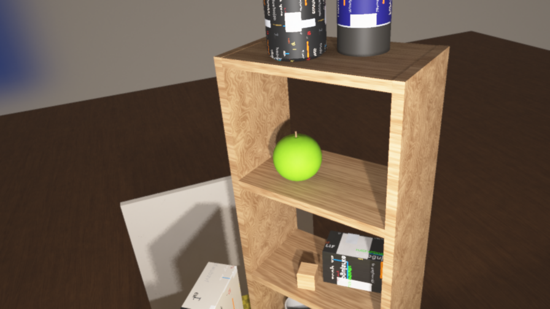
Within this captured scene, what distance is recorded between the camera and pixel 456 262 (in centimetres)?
221.1

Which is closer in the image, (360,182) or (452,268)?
(360,182)

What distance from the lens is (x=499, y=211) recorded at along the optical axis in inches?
100.59

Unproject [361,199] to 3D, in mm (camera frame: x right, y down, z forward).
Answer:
(137, 71, 676)

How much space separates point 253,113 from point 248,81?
60 mm

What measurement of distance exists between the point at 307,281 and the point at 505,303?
1.592 m

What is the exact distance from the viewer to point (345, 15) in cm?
58.6

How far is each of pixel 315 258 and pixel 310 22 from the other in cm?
50.0

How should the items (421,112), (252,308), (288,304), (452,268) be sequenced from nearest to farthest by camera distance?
1. (421,112)
2. (252,308)
3. (288,304)
4. (452,268)

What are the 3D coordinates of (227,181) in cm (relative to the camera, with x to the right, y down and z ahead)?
(-15.1, 8.5, 136.6)

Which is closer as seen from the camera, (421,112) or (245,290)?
(421,112)

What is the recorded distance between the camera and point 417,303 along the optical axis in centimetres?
82.5

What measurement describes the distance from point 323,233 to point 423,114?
198.9 cm

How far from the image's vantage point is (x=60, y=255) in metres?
2.511

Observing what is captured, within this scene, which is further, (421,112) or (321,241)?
(321,241)

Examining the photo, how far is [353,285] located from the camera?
0.803m

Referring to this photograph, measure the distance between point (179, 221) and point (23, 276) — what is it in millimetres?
1555

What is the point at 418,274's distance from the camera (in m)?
0.782

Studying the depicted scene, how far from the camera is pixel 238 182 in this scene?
75.8 cm

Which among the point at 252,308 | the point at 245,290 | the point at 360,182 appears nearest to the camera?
the point at 360,182

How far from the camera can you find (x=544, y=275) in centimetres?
208.9

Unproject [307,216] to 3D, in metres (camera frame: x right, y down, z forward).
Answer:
(0.118, 0.224, 1.541)

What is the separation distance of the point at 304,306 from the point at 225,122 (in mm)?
519
